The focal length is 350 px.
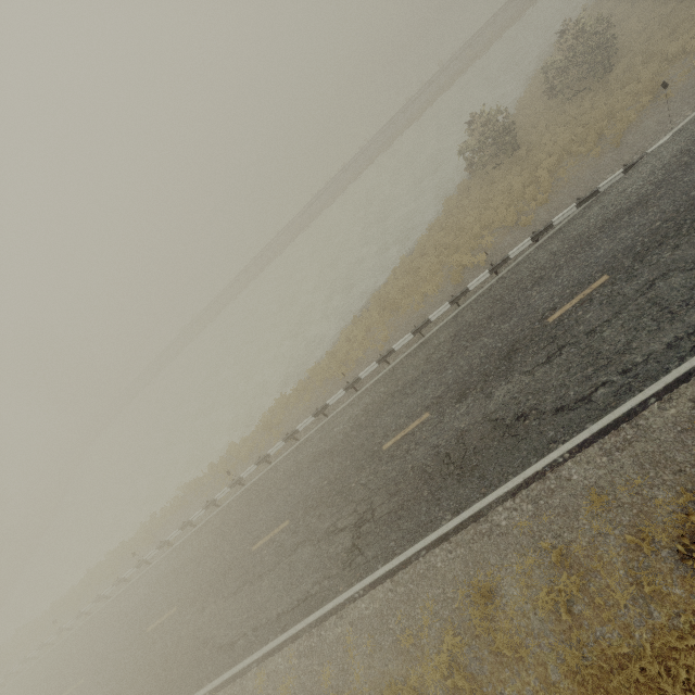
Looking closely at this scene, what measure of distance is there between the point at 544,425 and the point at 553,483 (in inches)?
63.2

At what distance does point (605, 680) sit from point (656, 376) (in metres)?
6.81

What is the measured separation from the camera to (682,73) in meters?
14.5

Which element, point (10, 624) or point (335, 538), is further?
point (10, 624)

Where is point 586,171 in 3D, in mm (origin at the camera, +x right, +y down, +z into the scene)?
(10374, -7645, 15055)

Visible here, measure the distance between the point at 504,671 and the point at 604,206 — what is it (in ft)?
49.0

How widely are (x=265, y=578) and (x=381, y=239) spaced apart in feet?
71.1

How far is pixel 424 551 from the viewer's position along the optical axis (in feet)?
33.9

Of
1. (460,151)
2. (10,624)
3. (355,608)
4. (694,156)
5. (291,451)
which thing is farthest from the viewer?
(10,624)

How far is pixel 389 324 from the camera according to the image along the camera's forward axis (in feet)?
59.8

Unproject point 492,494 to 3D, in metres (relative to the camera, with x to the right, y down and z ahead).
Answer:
(4.14, 4.20, 9.91)

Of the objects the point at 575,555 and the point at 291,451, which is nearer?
the point at 575,555

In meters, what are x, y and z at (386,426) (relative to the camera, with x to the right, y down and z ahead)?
(1.54, 3.15, 13.90)

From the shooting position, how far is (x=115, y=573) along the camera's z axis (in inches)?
878

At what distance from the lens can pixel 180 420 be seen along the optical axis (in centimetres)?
3225

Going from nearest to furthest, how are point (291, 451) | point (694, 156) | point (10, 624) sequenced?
point (694, 156) < point (291, 451) < point (10, 624)

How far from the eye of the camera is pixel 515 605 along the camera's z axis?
8289 millimetres

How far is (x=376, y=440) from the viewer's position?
45.3ft

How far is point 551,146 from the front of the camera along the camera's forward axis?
1761 cm

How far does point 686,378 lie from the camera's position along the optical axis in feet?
28.1

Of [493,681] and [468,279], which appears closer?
[493,681]

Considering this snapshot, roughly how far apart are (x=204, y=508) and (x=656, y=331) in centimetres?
2018
